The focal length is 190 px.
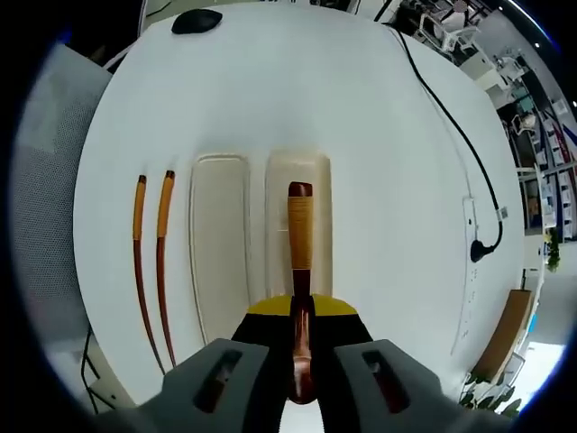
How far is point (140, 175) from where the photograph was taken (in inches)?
5.53

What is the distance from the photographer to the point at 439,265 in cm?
19.3

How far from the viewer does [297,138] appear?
0.18m

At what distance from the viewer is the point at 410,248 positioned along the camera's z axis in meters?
0.18

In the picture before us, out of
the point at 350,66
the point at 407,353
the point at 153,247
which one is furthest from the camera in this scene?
the point at 350,66

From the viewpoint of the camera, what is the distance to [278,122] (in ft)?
0.57

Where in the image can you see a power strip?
(471, 220)

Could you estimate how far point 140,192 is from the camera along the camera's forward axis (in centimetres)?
13.9

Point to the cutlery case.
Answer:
(316,180)

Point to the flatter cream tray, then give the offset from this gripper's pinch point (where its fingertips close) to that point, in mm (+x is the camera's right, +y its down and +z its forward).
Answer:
[219, 236], offset (-77, -34, 24)

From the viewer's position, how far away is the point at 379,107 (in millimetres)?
202

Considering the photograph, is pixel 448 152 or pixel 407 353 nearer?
pixel 407 353

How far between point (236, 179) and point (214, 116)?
7.5 cm

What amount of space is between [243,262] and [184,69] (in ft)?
0.81

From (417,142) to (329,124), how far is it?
130mm

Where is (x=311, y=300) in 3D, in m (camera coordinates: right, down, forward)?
(0.008, 0.049, 0.098)

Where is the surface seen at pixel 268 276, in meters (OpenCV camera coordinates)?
(-0.025, 0.054, 0.152)

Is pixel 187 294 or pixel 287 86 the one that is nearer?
pixel 187 294

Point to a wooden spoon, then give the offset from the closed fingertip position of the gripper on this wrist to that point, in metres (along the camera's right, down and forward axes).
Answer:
[299, 236], offset (-0.010, -0.040, -0.011)

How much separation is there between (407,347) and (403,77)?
413 millimetres

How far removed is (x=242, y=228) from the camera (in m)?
0.15
